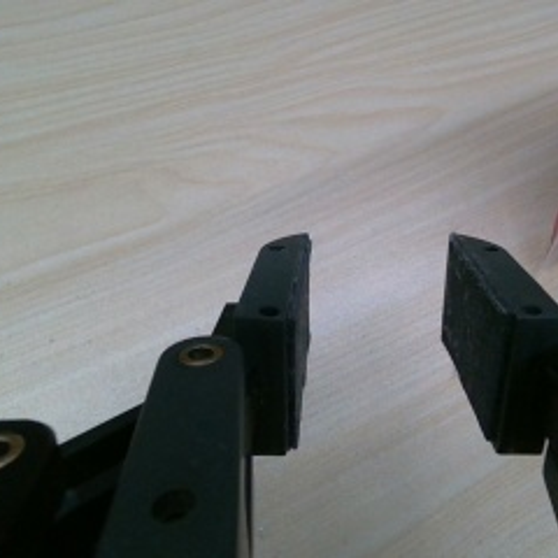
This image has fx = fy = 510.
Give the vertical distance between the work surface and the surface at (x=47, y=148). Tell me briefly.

Measured up from the work surface, the surface at (x=47, y=148) is at 0 millimeters.

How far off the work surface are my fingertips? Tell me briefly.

To bring its tips level with the work surface, the hand must descend 44 millimeters.

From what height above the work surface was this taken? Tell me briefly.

The lens's height over the work surface is 143 millimeters.

